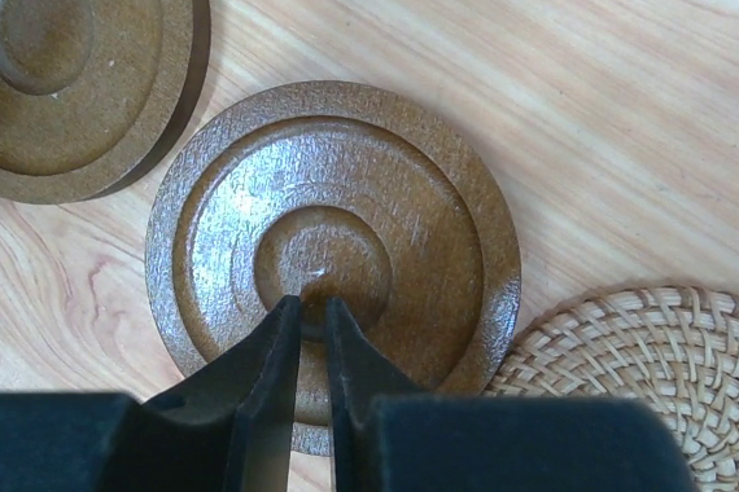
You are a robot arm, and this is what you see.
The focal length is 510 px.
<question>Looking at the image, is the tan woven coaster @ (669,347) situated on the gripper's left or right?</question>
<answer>Right.</answer>
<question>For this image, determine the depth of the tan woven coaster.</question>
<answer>About 134 millimeters.</answer>
